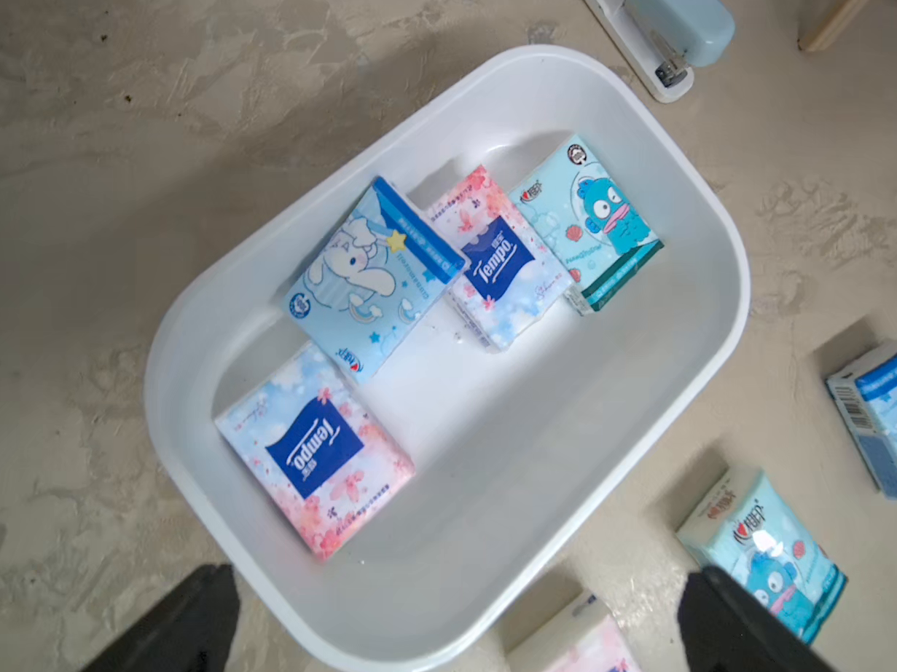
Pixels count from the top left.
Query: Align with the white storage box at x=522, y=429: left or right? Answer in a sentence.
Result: The lateral correction needed for the white storage box at x=522, y=429 is to the right.
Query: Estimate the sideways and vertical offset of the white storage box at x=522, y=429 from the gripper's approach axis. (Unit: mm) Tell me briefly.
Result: Shift 30mm to the right and 79mm down.
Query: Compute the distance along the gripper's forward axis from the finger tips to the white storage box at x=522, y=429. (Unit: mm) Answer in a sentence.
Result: The gripper's remaining advance to be level with the white storage box at x=522, y=429 is 140mm.
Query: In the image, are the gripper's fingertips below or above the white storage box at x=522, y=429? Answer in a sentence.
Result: The gripper's fingertips appear below the white storage box at x=522, y=429 in the image.
